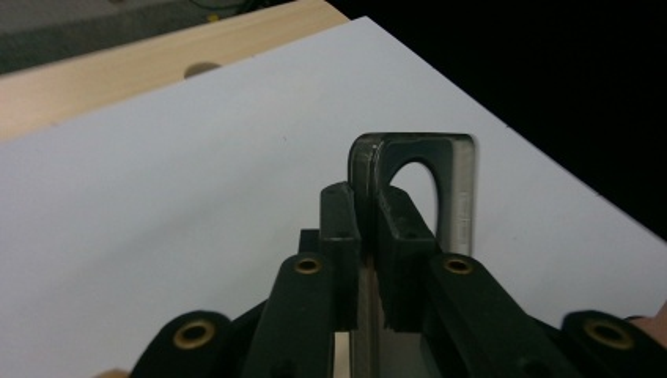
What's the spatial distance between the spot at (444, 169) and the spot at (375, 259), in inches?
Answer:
around 1.9 in
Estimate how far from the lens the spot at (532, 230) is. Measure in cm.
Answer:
around 34.0 cm
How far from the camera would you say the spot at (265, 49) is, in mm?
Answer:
around 431 mm
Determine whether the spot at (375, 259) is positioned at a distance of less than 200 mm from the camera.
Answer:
yep
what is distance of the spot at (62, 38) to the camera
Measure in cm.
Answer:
around 122.2 cm
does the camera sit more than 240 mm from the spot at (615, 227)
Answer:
yep
